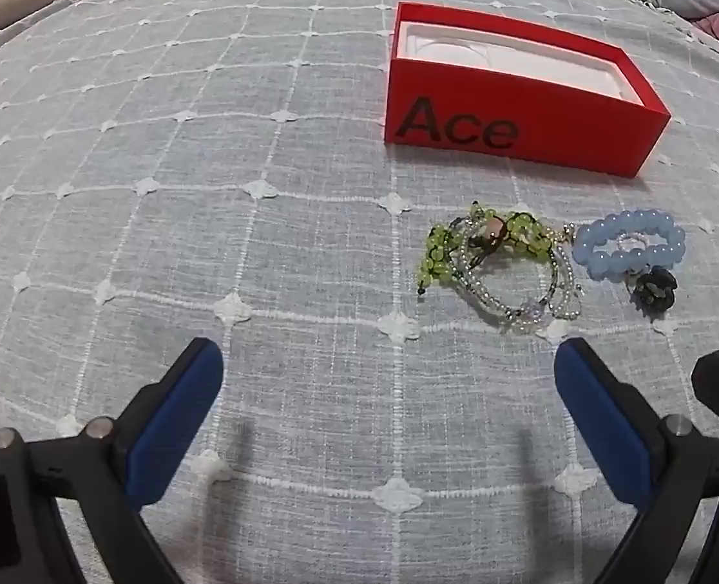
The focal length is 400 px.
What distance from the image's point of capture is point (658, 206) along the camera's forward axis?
200mm

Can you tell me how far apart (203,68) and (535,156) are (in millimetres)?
269

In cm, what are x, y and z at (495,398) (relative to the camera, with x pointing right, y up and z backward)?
(5.3, -4.4, -14.9)

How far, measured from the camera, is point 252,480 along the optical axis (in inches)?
5.30

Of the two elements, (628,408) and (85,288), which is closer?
(628,408)

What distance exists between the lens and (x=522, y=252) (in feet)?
0.603

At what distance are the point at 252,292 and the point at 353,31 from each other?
0.886ft

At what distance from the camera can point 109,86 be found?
270 millimetres

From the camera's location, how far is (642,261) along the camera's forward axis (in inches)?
6.88

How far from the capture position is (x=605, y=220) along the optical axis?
7.62 inches

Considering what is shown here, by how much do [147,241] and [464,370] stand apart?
16.5 cm

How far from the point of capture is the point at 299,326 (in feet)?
0.544

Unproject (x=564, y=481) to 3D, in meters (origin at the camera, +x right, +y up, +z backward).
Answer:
(0.078, -0.078, -0.129)

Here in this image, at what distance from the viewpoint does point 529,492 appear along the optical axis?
12.8cm

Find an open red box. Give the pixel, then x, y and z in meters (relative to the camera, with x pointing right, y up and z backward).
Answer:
(506, 129), at (0.084, 0.092, -0.202)

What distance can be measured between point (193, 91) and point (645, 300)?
0.329 m

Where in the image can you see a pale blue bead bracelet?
(629,244)

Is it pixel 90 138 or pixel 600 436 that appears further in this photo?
pixel 90 138

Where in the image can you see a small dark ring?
(654,290)
